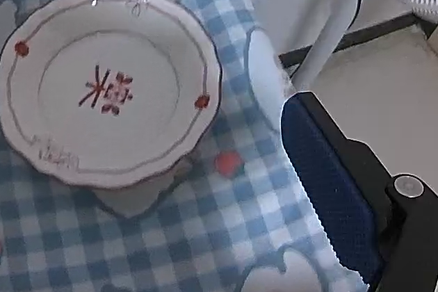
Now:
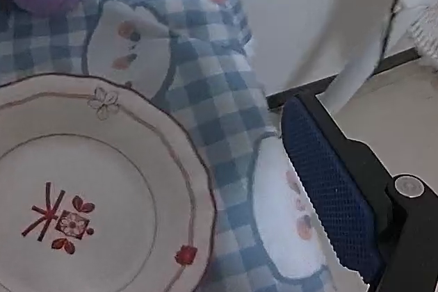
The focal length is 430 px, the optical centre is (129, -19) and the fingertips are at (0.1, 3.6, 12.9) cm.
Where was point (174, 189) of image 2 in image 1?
[191, 60]
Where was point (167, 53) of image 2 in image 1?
out of view
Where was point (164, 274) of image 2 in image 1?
[186, 118]
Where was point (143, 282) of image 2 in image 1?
[171, 127]
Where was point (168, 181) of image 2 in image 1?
[186, 55]
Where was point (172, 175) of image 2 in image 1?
[189, 50]
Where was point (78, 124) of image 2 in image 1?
[117, 21]
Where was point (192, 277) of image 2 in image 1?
[208, 116]
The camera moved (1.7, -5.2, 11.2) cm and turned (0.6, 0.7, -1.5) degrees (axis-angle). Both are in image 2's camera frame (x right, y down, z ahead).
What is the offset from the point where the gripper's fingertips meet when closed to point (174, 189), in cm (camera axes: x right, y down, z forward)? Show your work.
Match in image 1: (191, 60)
Lens distortion: too large to triangulate
Depth ≈ 22.4 cm
Right of the camera ≈ 2.6 cm
Down from the camera ≈ 11.9 cm
From the fingertips = (right, down, depth) − fingertips = (2.6, 11.9, 22.4) − (0.1, 3.6, 12.9) = (2.5, 8.3, 9.5) cm
Between the fingers? no
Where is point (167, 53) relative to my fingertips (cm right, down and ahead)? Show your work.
Match in image 1: out of view, so can't triangulate
Depth ≈ 29.6 cm
Right of the camera ≈ 2.7 cm
Down from the camera ≈ 5.1 cm
From the fingertips = (right, down, depth) − fingertips = (2.7, 5.1, 29.6) − (0.1, 3.6, 12.9) = (2.6, 1.5, 16.7) cm
Between the fingers? no
